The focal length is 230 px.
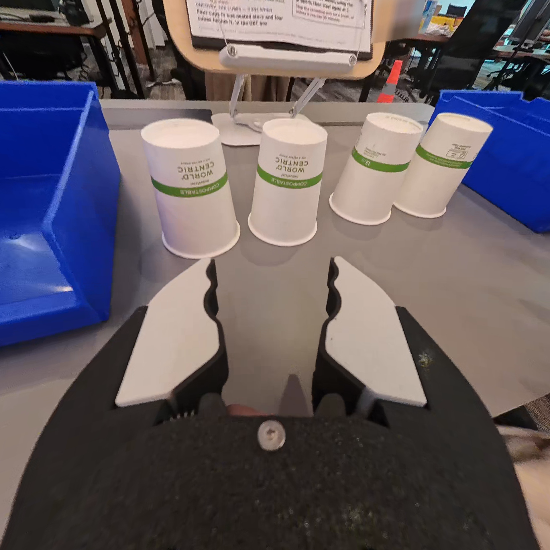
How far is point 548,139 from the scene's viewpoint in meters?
0.294

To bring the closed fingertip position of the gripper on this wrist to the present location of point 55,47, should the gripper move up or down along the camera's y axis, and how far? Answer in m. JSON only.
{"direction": "up", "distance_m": 1.545}

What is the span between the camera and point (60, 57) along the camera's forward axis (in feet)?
6.033

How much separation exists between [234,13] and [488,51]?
3225 millimetres

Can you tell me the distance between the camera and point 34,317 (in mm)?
145

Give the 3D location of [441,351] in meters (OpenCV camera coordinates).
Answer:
(0.052, 0.024, 0.072)

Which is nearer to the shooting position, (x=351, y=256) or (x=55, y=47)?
(x=351, y=256)

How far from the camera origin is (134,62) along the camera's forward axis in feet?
6.214

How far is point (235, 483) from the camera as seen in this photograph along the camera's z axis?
0.139ft

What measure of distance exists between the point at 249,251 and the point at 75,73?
3.652 metres

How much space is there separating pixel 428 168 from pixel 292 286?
0.243m

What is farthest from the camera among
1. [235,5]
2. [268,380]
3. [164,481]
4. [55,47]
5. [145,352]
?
[55,47]

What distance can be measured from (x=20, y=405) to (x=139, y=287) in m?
0.109

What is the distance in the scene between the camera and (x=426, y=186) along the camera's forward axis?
310 mm

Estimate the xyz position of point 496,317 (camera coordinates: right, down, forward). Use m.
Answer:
(0.224, 0.043, 0.233)

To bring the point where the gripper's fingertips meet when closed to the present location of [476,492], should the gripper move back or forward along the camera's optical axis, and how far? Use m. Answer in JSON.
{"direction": "back", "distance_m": 0.099}

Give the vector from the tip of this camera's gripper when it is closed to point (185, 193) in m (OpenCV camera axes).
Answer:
(-0.076, -0.061, 0.057)

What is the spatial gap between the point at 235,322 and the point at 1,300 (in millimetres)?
203

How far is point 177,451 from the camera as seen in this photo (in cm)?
4.6

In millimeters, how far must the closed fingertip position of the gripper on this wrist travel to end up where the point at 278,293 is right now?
92

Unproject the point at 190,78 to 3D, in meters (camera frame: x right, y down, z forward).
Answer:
(-0.476, -1.110, 1.306)

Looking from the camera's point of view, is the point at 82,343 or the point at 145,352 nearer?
the point at 145,352

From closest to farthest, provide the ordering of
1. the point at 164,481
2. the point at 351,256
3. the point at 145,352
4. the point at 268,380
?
the point at 164,481 < the point at 145,352 < the point at 268,380 < the point at 351,256

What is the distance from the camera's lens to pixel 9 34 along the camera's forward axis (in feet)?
4.911

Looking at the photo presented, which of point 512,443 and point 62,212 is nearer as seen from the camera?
point 62,212

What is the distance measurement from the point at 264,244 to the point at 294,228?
0.131ft

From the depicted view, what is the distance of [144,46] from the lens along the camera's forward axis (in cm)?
303.2
